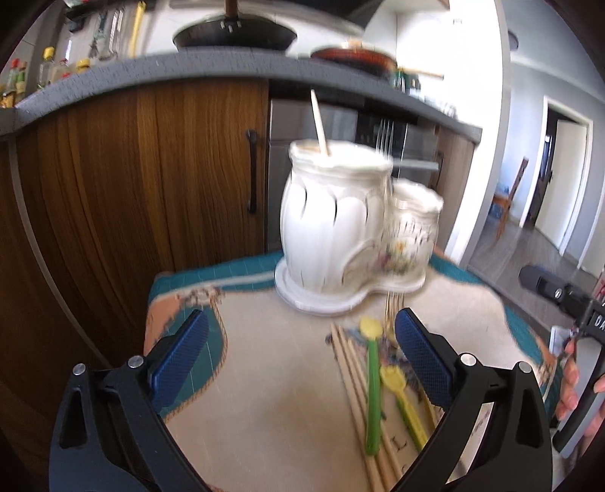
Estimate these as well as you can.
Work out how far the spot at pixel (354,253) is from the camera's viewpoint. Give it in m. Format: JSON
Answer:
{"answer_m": 0.175}
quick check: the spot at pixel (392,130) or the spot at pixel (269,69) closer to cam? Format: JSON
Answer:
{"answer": "spot at pixel (269,69)"}
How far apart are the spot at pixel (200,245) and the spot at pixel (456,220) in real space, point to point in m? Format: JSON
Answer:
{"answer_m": 1.179}
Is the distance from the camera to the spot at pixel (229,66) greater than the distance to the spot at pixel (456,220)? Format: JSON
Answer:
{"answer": false}
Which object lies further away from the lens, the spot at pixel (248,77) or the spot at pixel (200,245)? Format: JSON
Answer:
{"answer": "spot at pixel (200,245)"}
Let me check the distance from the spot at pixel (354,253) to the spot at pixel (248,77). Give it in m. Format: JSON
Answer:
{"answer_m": 0.323}
